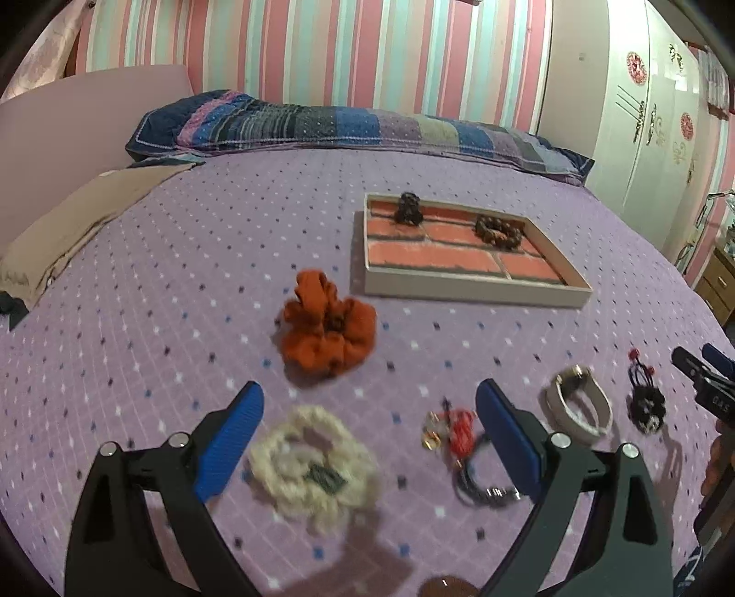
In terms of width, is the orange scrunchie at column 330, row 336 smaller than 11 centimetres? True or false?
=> True.
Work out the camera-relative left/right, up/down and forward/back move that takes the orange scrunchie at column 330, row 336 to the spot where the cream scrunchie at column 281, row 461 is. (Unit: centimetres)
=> Left 2.8 centimetres; down 7.8 centimetres; back 6.2 centimetres.
